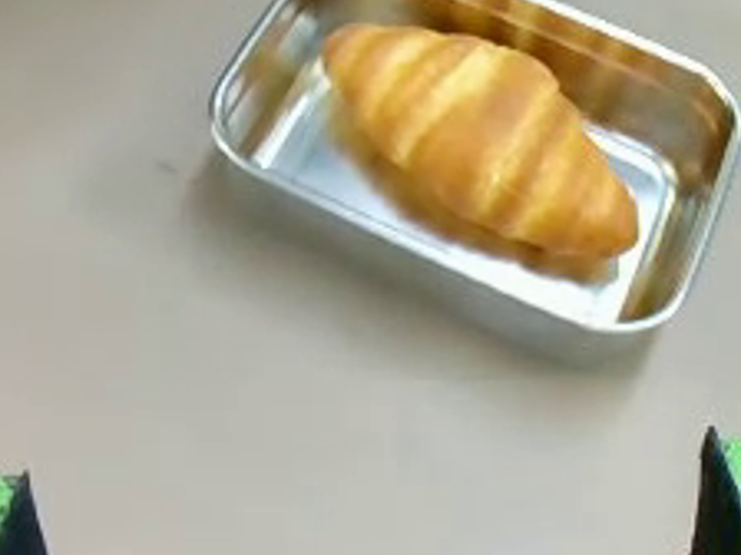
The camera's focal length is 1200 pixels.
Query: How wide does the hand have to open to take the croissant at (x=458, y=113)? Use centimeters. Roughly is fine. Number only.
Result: 7
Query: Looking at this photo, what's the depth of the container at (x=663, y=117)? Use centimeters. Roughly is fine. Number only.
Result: 48
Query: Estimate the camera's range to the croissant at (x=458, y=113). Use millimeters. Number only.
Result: 457
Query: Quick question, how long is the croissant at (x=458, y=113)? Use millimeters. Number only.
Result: 135
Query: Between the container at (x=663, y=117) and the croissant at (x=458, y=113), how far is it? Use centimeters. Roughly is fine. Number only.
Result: 9
